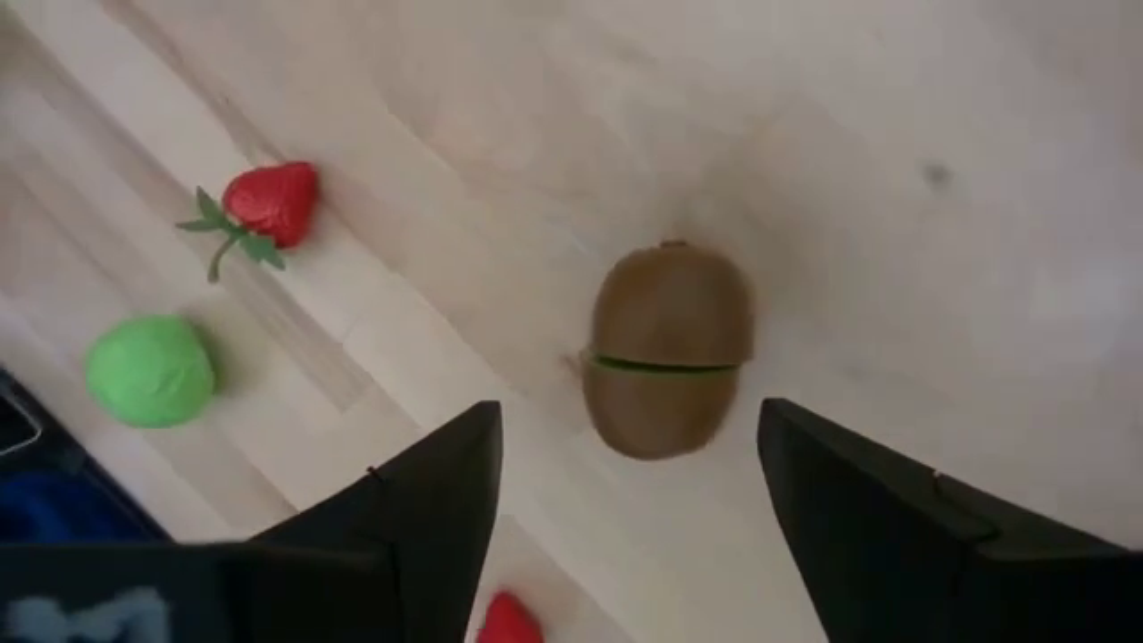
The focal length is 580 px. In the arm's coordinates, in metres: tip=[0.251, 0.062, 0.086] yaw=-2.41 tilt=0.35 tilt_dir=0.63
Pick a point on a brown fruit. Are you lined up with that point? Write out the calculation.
Brown fruit: at (672, 320)
Where the gripper would land: (681, 331)
Gap right in the image ≈ -0.003 m
Gap up in the image ≈ 0.003 m
Image right, in the arm's axes = (cos(yaw), sin(yaw)) = (cos(-2.41), sin(-2.41)) = (-0.744, -0.668)
Image up, in the arm's axes = (-sin(yaw), cos(yaw)) = (0.668, -0.744)
Move = gap right × image right + gap up × image up = -0.003 × (-0.744, -0.668) + 0.003 × (0.668, -0.744) = (0.004, 0.000) m
New position = tip + move = (0.251, 0.062) + (0.004, 0.000) = (0.255, 0.062) m
Length of the move = √(0.004² + 0.000²) = 0.004 m
Lined up (within 0.02 m)? 0.004 < 0.02, so yes
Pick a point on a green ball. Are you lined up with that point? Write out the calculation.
Green ball: at (149, 363)
Where the gripper would land: (681, 331)
Gap right in the image ≈ -0.219 m
Gap up in the image ≈ -0.040 m
Image right, in the arm's axes = (cos(yaw), sin(yaw)) = (cos(-2.41), sin(-2.41)) = (-0.744, -0.668)
Image up, in the arm's axes = (-sin(yaw), cos(yaw)) = (0.668, -0.744)
Move = gap right × image right + gap up × image up = -0.219 × (-0.744, -0.668) + (-0.040) × (0.668, -0.744) = (0.136, 0.176) m
New position = tip + move = (0.251, 0.062) + (0.136, 0.176) = (0.387, 0.238) m
Length of the move = √(0.136² + 0.176²) = 0.222 m
Lined up (within 0.02 m)? 0.222 ≥ 0.02, so no
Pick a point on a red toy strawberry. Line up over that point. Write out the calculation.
Red toy strawberry: at (272, 193)
Where the gripper would land: (681, 331)
Gap right in the image ≈ -0.154 m
Gap up in the image ≈ 0.031 m
Image right, in the arm's axes = (cos(yaw), sin(yaw)) = (cos(-2.41), sin(-2.41)) = (-0.744, -0.668)
Image up, in the arm's axes = (-sin(yaw), cos(yaw)) = (0.668, -0.744)
Move = gap right × image right + gap up × image up = -0.154 × (-0.744, -0.668) + 0.031 × (0.668, -0.744) = (0.135, 0.080) m
New position = tip + move = (0.251, 0.062) + (0.135, 0.080) = (0.386, 0.142) m
Length of the move = √(0.135² + 0.080²) = 0.157 m
Lined up before moving (within 0.02 m)? 0.157 ≥ 0.02, so no
